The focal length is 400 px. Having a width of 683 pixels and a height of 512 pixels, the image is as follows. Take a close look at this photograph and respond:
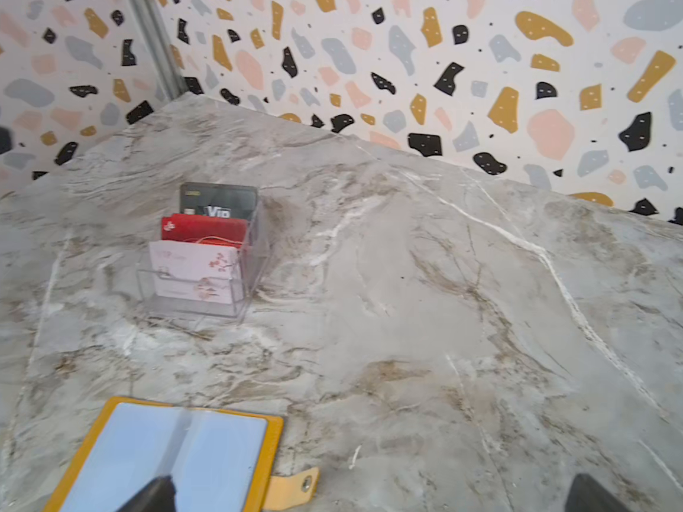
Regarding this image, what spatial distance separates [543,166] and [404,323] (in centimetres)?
29.6

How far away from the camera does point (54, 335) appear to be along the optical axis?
0.421 meters

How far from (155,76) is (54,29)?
0.167m

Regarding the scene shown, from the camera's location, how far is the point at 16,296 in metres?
0.466

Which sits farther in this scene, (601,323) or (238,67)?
(238,67)

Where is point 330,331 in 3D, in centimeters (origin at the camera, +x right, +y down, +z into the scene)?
(-1.0, 6.9, 38.6)

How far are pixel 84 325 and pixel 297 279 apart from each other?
0.217m

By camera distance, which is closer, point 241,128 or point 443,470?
point 443,470

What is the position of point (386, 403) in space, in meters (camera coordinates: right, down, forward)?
(0.039, 0.117, 0.330)

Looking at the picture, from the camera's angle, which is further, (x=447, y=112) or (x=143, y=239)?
(x=447, y=112)

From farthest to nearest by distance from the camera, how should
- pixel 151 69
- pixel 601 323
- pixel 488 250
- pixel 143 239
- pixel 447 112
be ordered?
pixel 151 69 → pixel 447 112 → pixel 143 239 → pixel 488 250 → pixel 601 323

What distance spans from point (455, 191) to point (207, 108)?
1.581ft

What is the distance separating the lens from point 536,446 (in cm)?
29.2

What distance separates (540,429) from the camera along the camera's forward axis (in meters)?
0.299

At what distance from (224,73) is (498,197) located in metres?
0.530

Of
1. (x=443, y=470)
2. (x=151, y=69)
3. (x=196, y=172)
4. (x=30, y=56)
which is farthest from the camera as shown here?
(x=151, y=69)

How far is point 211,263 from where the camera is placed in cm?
40.6

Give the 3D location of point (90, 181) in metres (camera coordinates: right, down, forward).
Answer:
(-0.361, -0.099, 0.612)

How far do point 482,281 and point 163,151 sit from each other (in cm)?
52.1

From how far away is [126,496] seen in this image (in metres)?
0.296

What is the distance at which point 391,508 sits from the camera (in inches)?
10.87

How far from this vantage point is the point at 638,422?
0.294m

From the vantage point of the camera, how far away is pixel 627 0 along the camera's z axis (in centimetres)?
37.3
